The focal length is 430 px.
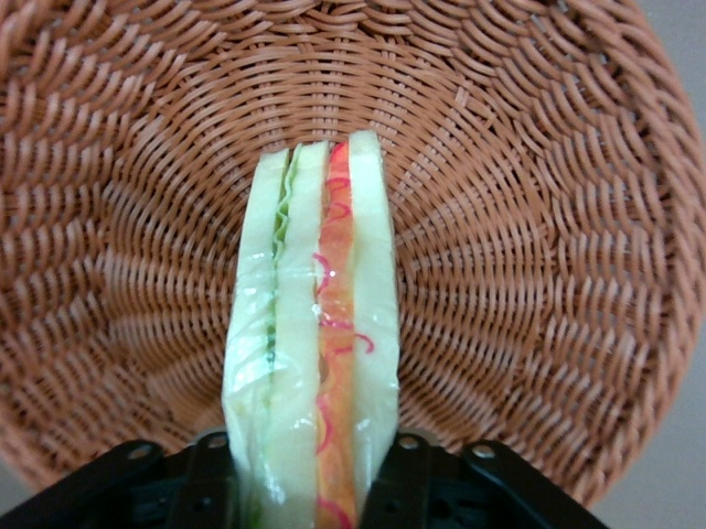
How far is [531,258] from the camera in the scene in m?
0.198

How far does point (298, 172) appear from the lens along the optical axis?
0.517ft

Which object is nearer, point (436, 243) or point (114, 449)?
point (114, 449)

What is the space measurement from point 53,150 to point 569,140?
209 mm

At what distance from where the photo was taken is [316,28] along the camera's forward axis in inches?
6.92

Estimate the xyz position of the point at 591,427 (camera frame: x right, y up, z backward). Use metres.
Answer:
(0.103, -0.068, -0.185)

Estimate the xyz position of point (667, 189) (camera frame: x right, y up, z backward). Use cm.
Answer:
(11.2, 2.9, -15.3)

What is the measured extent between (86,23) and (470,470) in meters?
0.187

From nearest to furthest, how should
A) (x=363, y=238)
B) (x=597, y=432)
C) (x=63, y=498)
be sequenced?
(x=63, y=498)
(x=363, y=238)
(x=597, y=432)

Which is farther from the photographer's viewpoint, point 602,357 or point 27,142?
point 602,357

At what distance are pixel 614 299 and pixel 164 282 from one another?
19.8 cm

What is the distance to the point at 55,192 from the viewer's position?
177mm

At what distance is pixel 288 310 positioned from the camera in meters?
0.126

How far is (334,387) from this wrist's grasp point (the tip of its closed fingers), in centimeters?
5.2

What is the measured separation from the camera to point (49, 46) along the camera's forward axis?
148 millimetres

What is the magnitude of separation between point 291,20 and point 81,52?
0.080m

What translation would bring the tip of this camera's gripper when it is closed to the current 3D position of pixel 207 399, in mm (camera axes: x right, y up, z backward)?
(-61, -12, -48)

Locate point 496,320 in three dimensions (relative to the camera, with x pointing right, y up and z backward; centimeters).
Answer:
(6.7, -2.4, -20.4)

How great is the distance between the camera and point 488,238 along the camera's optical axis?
0.198m

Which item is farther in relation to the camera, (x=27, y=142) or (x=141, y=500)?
(x=27, y=142)

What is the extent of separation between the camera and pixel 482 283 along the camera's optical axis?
0.201 metres

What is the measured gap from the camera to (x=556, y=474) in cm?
18.9

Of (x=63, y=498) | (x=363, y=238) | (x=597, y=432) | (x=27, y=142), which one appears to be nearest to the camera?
(x=63, y=498)

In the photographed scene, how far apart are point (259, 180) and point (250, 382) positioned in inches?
3.03

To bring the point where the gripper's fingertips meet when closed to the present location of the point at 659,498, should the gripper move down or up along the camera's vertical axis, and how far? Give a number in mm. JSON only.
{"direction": "down", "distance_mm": 76}

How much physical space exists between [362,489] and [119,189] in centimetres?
16.6

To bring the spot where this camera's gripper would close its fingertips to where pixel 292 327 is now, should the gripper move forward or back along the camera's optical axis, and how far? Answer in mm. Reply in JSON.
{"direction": "back", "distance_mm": 40}
